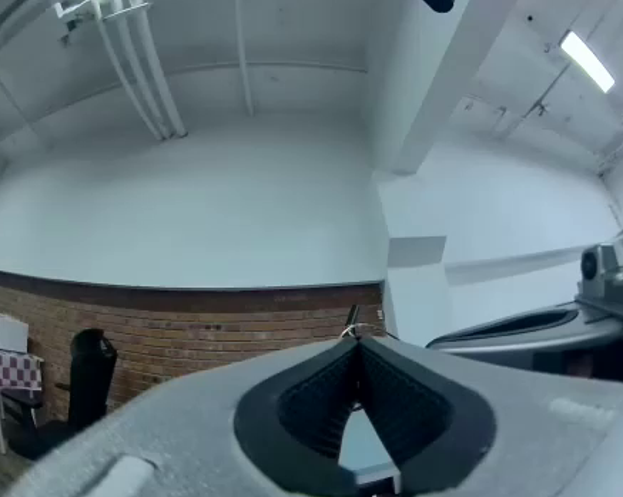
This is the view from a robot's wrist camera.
Along the viewing direction, how far away is the spot at pixel [367, 217]?
4.9 ft

distance from camera to the spot at pixel [545, 205]?
5.2 ft

From this vantage point, how far off is the spot at pixel [190, 274]?
4.4 ft

Between the spot at pixel [516, 264] and the spot at pixel [277, 76], how far is it?
9.2 ft

How far off is the spot at pixel [516, 264] from whoever took this picture?
4.7 ft

the depth at the spot at pixel [243, 338]?
4.4 ft

